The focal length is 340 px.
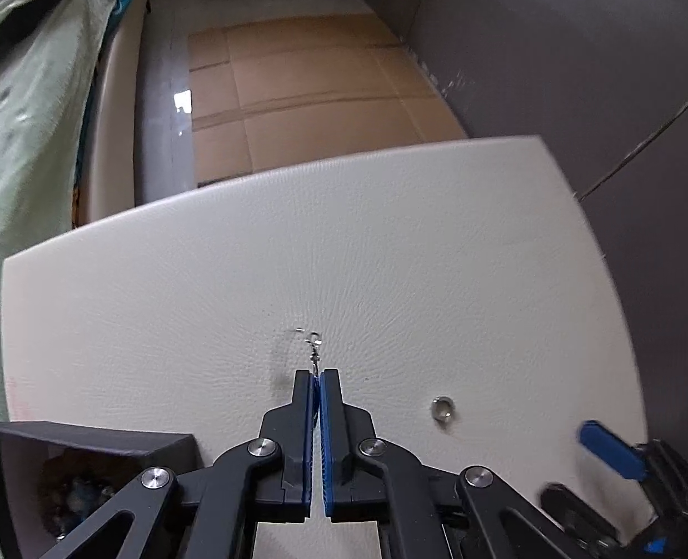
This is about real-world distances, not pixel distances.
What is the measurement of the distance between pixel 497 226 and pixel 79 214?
473mm

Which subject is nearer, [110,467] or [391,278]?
[110,467]

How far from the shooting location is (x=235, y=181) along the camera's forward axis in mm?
196

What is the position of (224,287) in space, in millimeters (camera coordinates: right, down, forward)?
(-64, 4, 175)

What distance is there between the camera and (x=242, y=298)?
0.17 meters

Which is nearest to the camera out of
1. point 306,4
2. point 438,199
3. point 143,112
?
point 438,199

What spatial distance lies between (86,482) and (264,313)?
135mm

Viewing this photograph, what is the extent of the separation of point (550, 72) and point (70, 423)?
0.83 m

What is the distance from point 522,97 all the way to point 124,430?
2.716 ft

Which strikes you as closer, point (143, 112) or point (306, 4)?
point (143, 112)

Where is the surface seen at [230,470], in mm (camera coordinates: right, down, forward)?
(-26, 45, 68)

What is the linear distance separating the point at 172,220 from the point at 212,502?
16.7 cm

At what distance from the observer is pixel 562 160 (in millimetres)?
556

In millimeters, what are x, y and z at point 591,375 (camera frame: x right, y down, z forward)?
(174, 64, 186)

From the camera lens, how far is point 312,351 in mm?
172

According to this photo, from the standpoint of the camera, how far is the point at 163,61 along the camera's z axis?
807 mm

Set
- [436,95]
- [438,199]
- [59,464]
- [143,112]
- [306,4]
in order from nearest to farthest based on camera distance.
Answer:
[59,464] → [438,199] → [143,112] → [436,95] → [306,4]

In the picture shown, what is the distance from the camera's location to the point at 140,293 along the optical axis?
0.17 m

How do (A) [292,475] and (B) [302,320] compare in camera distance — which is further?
(B) [302,320]

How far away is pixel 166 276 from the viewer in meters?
0.17

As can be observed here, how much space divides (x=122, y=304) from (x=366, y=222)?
14.8 centimetres

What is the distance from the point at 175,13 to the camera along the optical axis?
0.90m

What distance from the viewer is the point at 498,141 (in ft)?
0.77
